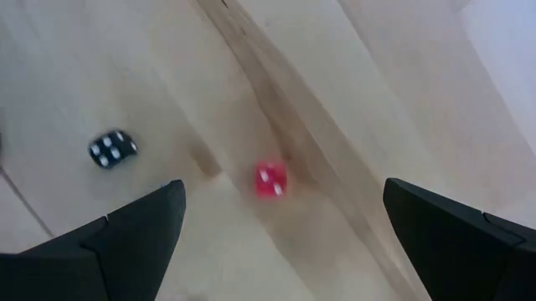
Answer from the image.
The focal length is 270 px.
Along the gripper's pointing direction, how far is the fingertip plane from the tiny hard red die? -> Estimated 19 millimeters.
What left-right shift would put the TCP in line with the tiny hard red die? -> Estimate: 8 millimeters to the left.
